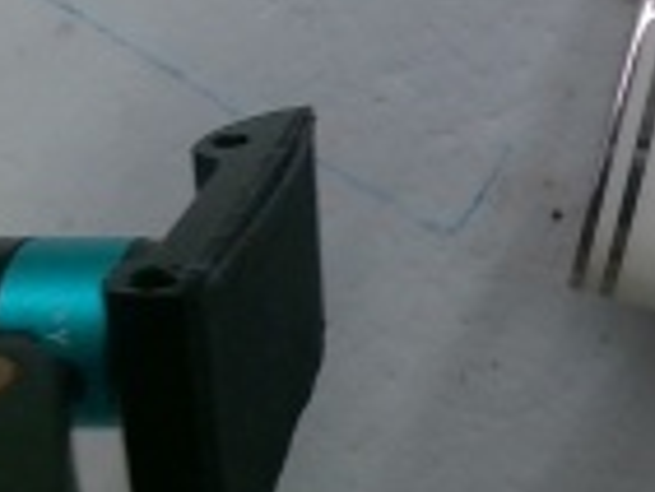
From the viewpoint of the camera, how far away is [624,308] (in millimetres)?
118

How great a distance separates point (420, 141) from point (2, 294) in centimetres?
5.9

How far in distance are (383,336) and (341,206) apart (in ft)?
0.06

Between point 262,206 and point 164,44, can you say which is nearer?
point 262,206

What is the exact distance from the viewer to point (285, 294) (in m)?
0.09

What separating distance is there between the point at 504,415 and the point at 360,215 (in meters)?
0.03

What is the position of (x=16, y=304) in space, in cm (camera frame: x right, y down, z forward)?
(-2.3, 0.4, 8.1)

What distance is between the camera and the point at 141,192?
135 mm

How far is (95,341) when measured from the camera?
0.259ft

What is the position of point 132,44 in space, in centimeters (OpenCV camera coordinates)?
(-2.5, -2.7, 13.6)

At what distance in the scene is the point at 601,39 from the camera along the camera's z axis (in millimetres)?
120

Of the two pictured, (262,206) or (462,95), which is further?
(462,95)

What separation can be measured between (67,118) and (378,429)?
5.7 centimetres

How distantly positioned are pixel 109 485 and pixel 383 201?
4.4 centimetres

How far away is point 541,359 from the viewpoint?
12.1 centimetres

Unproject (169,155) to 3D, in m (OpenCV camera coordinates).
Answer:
(-0.020, -0.012, 0.134)

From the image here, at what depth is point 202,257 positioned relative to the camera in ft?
0.24

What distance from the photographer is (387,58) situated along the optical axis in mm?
127

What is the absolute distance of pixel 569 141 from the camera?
0.396 feet
